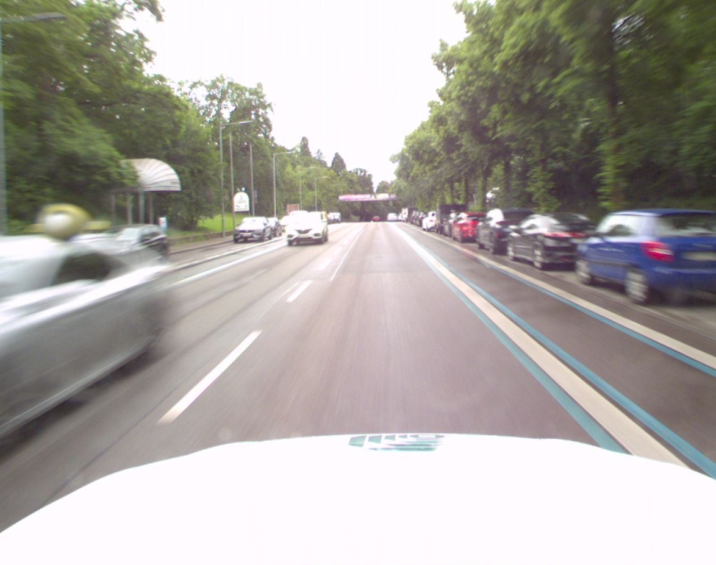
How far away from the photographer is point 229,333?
7.96m

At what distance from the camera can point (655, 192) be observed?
25990mm

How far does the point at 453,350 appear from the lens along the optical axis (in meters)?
6.65

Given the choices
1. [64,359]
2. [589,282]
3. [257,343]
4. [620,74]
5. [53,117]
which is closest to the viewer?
[64,359]

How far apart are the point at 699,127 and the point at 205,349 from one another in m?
21.6

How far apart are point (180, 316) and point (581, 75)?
52.7ft

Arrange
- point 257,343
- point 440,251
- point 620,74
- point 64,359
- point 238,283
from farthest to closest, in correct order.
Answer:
point 440,251
point 620,74
point 238,283
point 257,343
point 64,359

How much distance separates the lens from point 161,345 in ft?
22.9

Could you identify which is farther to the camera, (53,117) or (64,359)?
(53,117)

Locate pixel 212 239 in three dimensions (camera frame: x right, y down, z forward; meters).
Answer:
(-9.06, -2.73, 37.73)

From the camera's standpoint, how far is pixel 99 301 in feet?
17.6

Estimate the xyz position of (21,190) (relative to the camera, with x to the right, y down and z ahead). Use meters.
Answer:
(-13.44, -3.70, 24.19)

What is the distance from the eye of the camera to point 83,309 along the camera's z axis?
515 centimetres

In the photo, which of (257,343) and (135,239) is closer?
(135,239)

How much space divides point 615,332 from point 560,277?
5.88m

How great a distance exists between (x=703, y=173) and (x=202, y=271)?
64.5 feet

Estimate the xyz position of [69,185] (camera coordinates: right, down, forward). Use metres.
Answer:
(-12.90, -4.38, 26.97)

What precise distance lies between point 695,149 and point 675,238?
1548 centimetres

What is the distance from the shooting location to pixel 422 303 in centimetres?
973

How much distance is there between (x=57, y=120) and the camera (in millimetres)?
28594

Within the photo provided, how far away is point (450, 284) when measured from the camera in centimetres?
1215

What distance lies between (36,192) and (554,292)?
2173 centimetres
